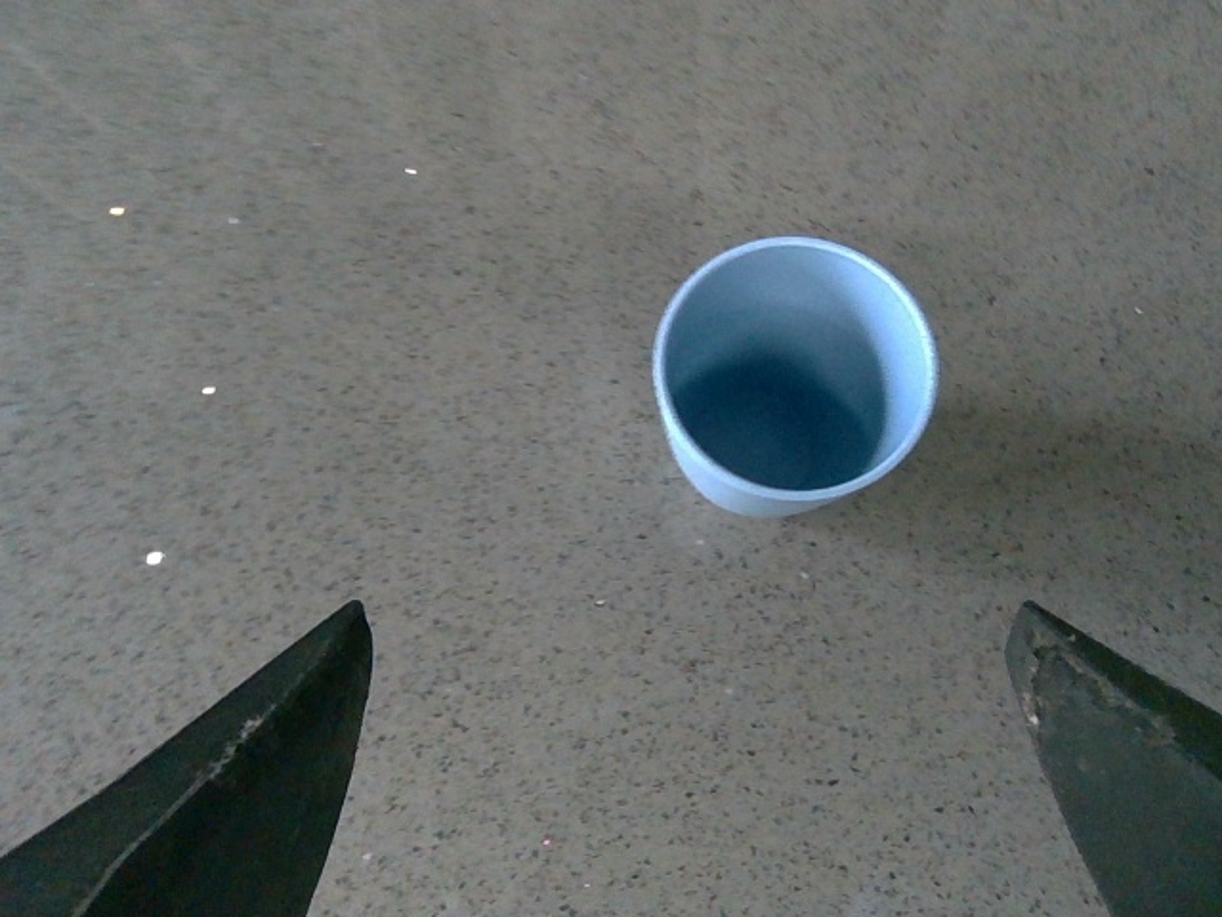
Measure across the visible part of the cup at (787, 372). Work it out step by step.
Physical size ≈ 8.0 cm
Endpoints: (663, 423), (923, 318)
Size in pixels = √((923 - 663)² + (423 - 318)²) = 280 px
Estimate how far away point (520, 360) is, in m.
0.333
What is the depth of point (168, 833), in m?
0.062
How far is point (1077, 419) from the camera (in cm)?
31.3
